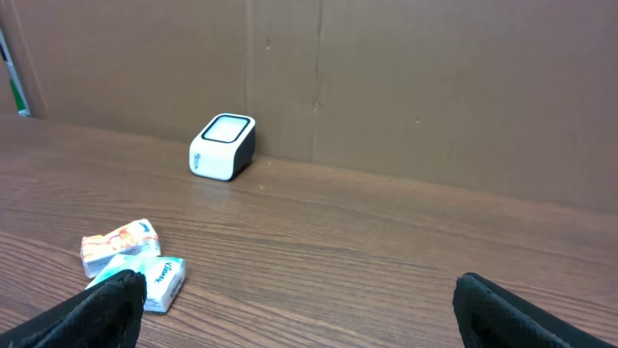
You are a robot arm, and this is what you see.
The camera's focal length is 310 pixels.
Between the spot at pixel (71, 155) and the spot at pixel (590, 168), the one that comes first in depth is the spot at pixel (590, 168).
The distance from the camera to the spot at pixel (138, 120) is 0.767 meters.
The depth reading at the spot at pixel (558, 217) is 0.504 meters.
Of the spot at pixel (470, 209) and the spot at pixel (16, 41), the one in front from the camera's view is the spot at pixel (470, 209).
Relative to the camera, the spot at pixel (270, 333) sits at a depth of 0.287 meters.
